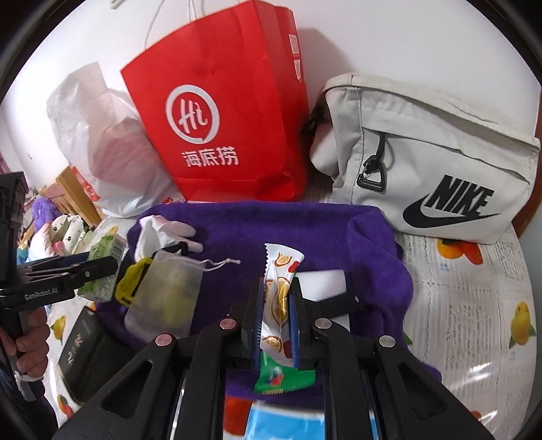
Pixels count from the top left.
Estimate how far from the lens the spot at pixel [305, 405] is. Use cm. 10.9 cm
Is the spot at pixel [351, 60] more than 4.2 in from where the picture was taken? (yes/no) yes
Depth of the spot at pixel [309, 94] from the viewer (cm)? 26.7 cm
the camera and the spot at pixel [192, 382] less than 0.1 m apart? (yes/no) yes
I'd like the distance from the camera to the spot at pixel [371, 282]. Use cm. 16.9 cm
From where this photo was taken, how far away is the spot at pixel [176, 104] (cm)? 20.8 cm
